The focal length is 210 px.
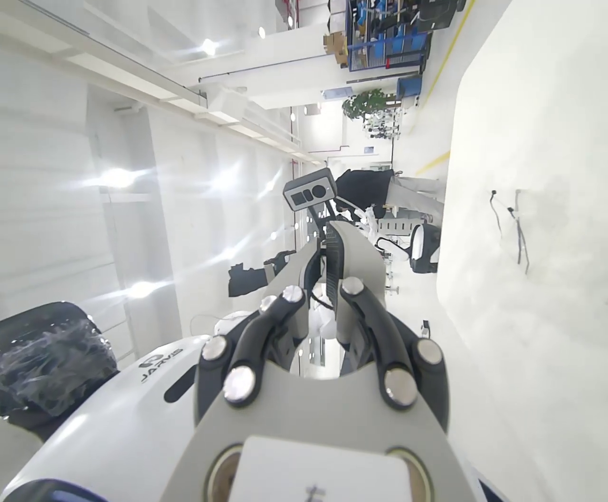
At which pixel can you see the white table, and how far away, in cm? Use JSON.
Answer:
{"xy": [523, 371], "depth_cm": 25.0}

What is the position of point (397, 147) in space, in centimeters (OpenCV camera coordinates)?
(216.6, -250.8, 605.4)

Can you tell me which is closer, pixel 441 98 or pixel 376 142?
pixel 441 98

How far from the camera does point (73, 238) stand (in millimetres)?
3032

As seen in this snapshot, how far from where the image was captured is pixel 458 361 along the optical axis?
219.1cm

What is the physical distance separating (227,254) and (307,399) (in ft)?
18.505

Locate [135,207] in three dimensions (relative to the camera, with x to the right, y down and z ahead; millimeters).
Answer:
(-3206, -477, 3616)

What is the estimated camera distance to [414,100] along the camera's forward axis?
15.894 feet

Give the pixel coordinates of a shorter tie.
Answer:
(497, 213)

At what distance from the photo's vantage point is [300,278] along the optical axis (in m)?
0.100

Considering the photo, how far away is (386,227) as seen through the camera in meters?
3.559

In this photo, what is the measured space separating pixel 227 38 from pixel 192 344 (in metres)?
6.522

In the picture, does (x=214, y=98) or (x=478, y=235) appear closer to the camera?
(x=478, y=235)

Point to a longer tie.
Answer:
(519, 243)

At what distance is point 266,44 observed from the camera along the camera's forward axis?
453.7 centimetres

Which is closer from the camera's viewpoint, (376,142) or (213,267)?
(213,267)

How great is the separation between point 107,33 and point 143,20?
64.5 centimetres

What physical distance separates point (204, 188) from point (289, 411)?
5.422 meters

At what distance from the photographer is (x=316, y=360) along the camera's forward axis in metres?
5.896

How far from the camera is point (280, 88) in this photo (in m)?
4.776
